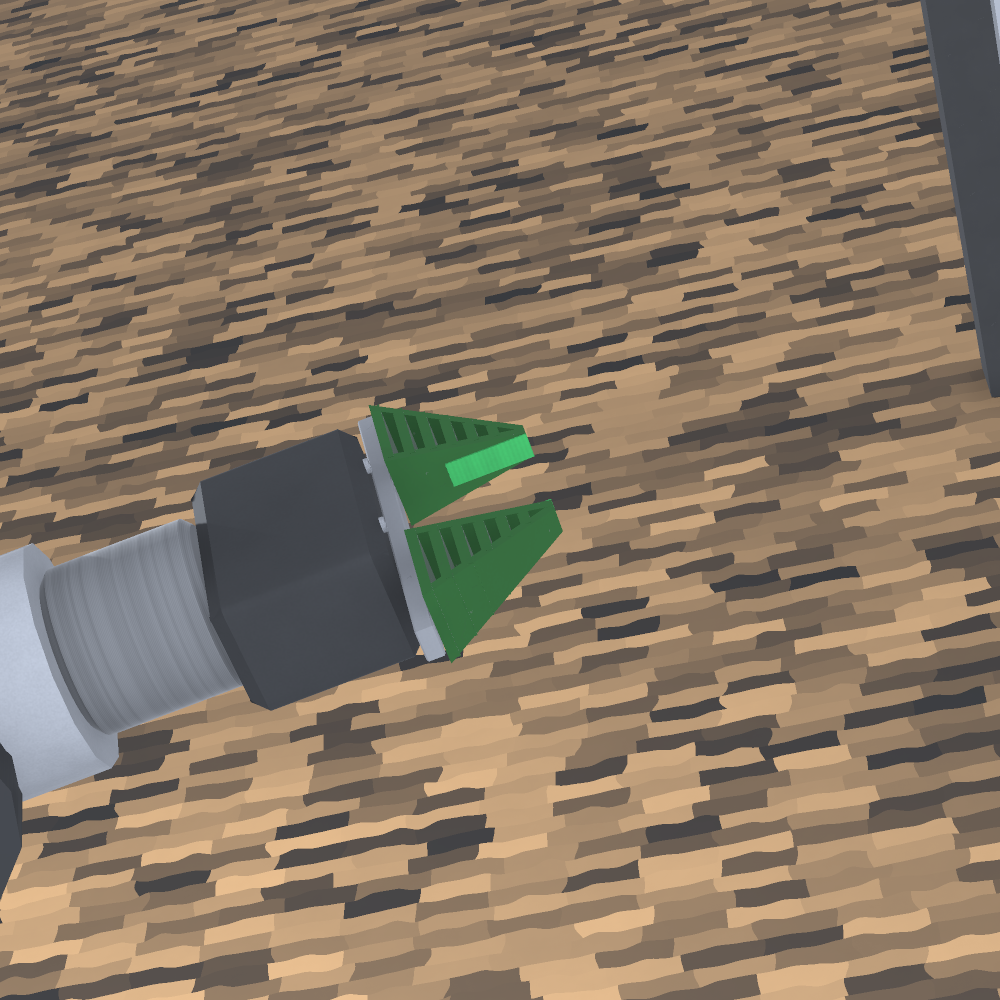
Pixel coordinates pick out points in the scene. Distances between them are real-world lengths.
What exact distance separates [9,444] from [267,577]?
2.442m

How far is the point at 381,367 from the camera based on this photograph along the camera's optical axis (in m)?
3.023

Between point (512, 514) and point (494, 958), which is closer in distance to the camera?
point (512, 514)

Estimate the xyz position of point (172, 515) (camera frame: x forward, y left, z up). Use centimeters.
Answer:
(286.2, 38.6, -1.8)

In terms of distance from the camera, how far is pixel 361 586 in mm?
726

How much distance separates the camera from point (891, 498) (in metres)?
2.529

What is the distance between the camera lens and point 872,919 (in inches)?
80.66

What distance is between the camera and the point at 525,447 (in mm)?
778

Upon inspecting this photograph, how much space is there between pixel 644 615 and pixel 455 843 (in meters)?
0.348

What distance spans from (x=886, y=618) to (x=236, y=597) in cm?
171.1

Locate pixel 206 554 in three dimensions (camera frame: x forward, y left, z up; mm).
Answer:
(751, 91, -17)

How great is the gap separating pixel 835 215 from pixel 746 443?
19.40 inches

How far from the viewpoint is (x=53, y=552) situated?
286.2cm

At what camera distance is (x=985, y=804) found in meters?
2.127

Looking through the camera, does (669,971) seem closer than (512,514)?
No

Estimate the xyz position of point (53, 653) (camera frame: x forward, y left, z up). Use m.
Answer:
(0.740, 0.136, -0.047)

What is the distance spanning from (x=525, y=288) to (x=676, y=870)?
112.0 cm

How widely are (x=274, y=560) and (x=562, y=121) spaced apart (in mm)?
2795

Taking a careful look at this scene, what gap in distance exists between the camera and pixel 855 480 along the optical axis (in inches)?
101.25

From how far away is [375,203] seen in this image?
11.168ft
